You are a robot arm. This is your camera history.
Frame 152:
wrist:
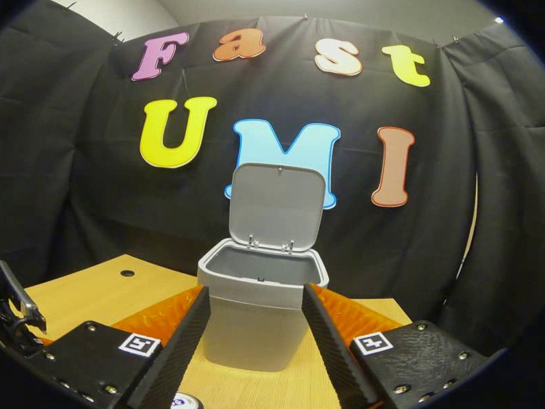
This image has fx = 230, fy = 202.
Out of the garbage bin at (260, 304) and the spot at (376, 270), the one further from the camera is the spot at (376, 270).
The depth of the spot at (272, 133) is 62.8cm.
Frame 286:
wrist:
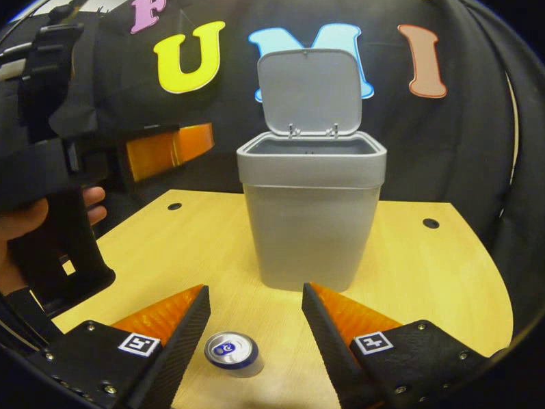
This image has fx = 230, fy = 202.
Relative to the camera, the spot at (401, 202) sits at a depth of 64.8cm.
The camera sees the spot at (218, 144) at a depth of 69.3cm.
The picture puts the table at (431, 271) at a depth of 37.6cm.
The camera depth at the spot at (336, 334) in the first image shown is 8.6cm.
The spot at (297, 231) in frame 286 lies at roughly 30.0cm from the camera.
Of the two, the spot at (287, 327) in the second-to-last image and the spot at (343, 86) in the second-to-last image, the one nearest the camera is the spot at (287, 327) in the second-to-last image.
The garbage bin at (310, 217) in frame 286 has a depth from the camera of 28.2cm.
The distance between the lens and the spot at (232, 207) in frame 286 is 68.0cm.
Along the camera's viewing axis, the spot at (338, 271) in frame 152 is 69.2cm out.
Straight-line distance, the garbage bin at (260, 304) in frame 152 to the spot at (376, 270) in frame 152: 57.8cm.
